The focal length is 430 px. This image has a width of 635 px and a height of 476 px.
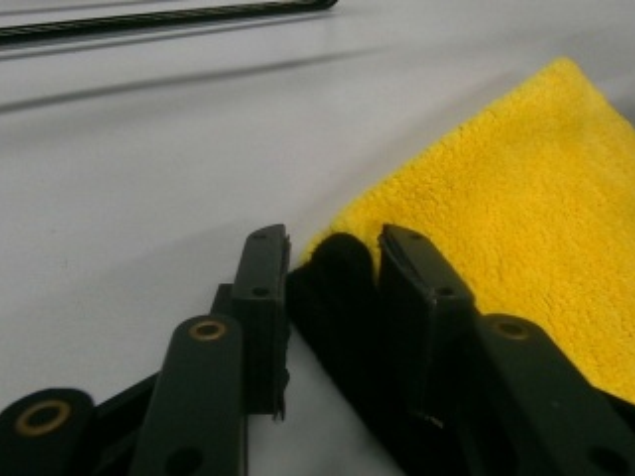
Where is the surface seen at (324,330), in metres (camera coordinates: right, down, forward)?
(0.001, 0.019, 0.090)

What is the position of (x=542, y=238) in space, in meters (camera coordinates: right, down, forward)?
(0.064, 0.000, 0.126)

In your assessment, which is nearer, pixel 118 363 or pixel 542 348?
pixel 542 348

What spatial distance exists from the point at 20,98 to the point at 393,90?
0.403ft

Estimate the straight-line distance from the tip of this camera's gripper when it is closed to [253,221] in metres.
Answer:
0.025

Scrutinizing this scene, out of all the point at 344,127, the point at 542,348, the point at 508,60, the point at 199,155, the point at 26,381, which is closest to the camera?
the point at 542,348

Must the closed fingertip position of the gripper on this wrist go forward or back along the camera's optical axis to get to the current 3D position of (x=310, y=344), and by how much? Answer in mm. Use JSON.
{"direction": "back", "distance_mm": 22}

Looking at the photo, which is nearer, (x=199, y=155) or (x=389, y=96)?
(x=199, y=155)

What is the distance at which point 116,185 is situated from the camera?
4.41 inches

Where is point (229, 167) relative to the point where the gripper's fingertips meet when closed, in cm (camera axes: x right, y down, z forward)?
(-2.8, -2.8, 1.1)

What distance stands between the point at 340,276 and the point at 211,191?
0.158 ft

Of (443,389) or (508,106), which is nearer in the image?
(443,389)

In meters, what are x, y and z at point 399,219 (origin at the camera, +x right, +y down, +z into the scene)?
(0.021, -0.005, 0.110)

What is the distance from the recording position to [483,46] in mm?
195

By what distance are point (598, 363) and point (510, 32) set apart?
165mm

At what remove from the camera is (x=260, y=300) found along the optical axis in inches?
2.78

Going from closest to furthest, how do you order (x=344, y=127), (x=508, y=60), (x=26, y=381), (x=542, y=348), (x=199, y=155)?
(x=542, y=348) → (x=26, y=381) → (x=199, y=155) → (x=344, y=127) → (x=508, y=60)

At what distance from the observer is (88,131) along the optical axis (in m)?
0.117

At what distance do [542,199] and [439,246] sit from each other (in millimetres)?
53

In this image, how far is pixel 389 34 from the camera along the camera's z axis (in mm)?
179

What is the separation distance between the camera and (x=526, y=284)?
0.112 metres

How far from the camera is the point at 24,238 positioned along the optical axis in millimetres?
98

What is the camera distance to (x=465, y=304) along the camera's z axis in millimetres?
71

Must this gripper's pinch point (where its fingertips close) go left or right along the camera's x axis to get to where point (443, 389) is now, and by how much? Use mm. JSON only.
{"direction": "right", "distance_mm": 19}

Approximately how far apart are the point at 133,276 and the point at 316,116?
8.0 centimetres

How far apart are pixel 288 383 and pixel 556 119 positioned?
146 mm

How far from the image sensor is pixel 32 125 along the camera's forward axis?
0.113 metres
